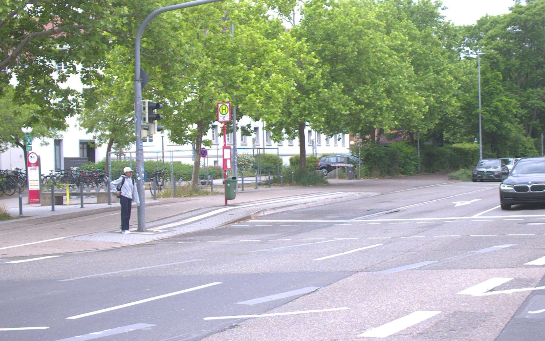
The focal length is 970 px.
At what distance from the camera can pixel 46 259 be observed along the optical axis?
724 inches

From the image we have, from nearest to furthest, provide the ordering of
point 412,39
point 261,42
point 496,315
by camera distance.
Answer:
point 496,315 → point 261,42 → point 412,39

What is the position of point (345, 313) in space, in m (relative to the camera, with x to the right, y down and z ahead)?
(0.77, 1.49, 10.04)

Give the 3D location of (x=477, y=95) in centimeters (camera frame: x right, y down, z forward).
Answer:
(1593, -549, 7482)

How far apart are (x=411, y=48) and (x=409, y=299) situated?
176ft

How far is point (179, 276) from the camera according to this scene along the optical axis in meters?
14.0

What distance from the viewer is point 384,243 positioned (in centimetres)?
1874

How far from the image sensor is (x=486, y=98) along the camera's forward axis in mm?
68843

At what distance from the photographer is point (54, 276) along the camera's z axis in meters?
14.8

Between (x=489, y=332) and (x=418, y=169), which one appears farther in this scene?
(x=418, y=169)

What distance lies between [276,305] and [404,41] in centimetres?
4442

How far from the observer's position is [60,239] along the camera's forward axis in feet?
73.9

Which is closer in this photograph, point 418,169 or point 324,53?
point 324,53

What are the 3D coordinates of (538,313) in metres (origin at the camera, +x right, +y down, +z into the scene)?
(2.62, 1.42, 9.50)

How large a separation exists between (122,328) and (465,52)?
2849 inches

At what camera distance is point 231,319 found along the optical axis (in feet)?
32.1

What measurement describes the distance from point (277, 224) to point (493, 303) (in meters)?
16.4

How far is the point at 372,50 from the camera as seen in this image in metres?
48.5

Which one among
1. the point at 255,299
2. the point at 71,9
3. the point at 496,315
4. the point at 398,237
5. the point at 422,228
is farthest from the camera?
the point at 71,9

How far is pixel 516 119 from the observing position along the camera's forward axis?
70847 millimetres

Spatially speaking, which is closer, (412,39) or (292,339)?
(292,339)

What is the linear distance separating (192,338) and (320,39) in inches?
1591

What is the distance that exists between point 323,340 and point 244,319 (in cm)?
150
